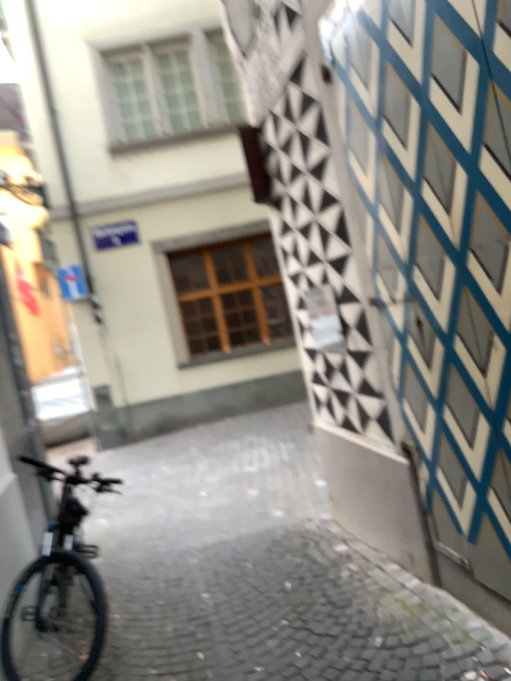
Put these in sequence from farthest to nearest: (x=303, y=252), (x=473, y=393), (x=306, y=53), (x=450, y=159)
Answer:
(x=303, y=252), (x=306, y=53), (x=473, y=393), (x=450, y=159)

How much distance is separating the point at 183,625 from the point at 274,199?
8.87 ft

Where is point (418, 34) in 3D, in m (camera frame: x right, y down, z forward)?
(0.55, -1.04, 1.97)

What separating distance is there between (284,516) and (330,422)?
1080 mm

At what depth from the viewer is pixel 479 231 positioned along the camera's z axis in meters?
1.91

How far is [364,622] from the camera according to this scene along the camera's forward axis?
269 cm

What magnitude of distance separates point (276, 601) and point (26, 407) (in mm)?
2758

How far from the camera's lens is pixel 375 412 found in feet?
10.4

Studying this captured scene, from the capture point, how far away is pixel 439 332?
2.31 metres

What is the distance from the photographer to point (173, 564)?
4035mm

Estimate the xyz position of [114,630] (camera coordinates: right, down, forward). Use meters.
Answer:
(-0.79, 1.62, 3.18)

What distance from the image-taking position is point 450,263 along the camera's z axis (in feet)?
6.96

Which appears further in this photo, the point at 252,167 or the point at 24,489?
the point at 252,167

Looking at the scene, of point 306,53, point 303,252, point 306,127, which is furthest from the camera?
point 303,252

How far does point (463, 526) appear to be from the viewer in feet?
8.01

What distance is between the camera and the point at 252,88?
3875 mm

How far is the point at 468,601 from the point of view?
256cm

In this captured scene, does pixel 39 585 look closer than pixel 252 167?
Yes

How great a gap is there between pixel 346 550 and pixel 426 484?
1.07 meters

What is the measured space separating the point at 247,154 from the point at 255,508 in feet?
9.29

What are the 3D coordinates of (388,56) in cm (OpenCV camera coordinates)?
(50, -108, 219)

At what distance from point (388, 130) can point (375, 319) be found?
929 millimetres

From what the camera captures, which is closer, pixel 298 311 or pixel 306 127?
pixel 306 127
